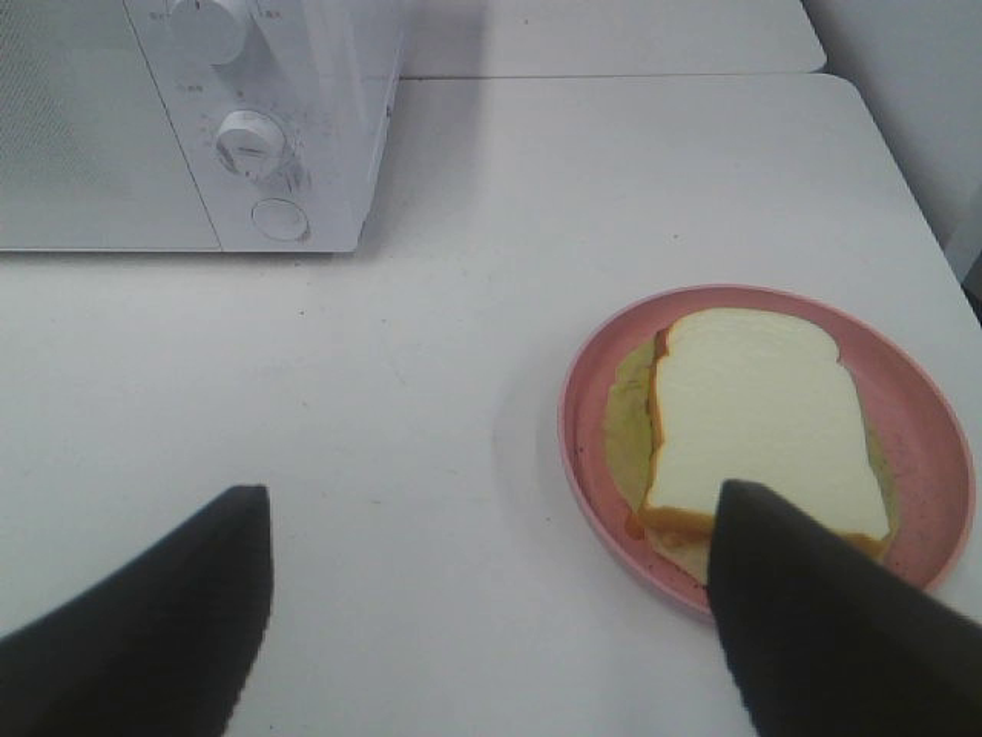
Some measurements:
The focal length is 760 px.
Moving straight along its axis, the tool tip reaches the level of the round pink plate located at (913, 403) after 27 cm.
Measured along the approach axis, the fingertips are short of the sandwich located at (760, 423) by 23 cm.
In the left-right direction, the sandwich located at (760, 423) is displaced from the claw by 14 cm right.
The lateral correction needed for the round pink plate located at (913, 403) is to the right.
